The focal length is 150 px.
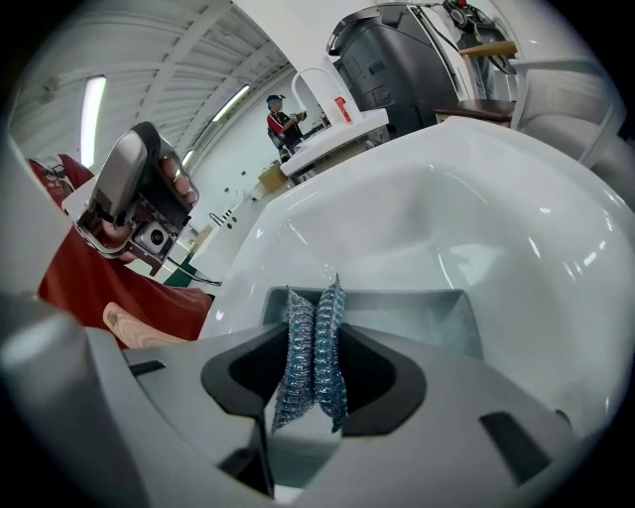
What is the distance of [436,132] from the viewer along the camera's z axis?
0.16 meters

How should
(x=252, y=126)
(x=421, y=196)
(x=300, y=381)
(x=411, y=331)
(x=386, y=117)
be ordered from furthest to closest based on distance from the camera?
(x=252, y=126) → (x=386, y=117) → (x=421, y=196) → (x=411, y=331) → (x=300, y=381)

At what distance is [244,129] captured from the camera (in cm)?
346.4

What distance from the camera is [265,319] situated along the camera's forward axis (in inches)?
4.38

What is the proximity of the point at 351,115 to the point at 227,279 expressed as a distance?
88.9 cm

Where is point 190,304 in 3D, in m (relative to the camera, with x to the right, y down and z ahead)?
(-0.224, 0.095, 0.211)

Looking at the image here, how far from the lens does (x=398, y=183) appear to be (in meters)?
0.17

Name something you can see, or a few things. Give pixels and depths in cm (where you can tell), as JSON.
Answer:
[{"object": "grey square pan", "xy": [443, 316], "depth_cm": 12.4}, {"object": "blue mesh scrubber", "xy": [319, 350]}]

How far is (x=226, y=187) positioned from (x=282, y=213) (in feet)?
19.01

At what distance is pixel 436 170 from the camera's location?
0.436ft

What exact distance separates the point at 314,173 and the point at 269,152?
4.56m

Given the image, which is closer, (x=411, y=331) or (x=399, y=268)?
(x=411, y=331)

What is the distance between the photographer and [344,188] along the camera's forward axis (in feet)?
0.65

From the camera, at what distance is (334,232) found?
223mm

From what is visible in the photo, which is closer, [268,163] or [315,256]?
[315,256]

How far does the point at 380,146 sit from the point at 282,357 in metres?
0.30

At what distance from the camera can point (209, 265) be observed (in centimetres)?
221.5

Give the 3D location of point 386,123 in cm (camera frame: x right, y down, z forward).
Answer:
(25.3, -46.3, 41.8)
